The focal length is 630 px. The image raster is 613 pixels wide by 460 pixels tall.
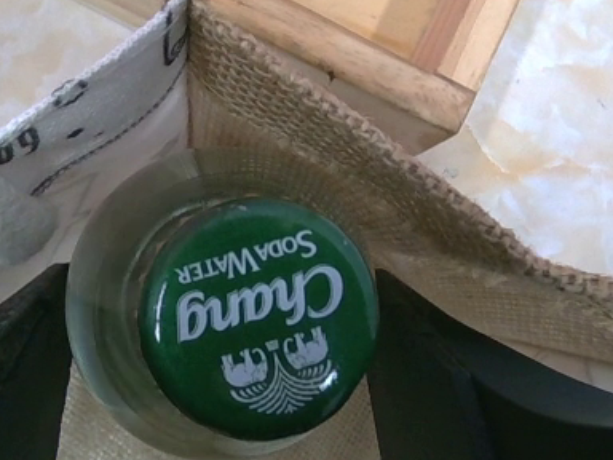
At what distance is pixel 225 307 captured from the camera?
87mm

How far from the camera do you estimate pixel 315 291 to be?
0.09 m

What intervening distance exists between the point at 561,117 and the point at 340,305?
0.691 feet

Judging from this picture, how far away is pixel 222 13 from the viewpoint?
0.19 metres

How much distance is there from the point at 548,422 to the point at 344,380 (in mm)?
32

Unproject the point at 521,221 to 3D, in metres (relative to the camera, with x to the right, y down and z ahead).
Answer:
(0.086, -0.004, 0.261)

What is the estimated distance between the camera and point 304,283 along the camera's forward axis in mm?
91

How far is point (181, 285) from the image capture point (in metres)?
0.09

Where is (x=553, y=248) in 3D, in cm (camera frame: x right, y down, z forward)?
(9.9, 0.7, 26.3)

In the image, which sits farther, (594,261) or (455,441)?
(594,261)

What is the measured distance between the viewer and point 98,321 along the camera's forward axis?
0.359ft

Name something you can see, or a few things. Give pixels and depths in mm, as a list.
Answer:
- green cap (259, 318): 88 mm

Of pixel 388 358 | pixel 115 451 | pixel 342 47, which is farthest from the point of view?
pixel 115 451

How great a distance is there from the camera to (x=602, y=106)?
27.3cm

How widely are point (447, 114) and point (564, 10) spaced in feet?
0.38

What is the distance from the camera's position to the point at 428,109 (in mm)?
199

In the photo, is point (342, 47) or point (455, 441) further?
point (342, 47)
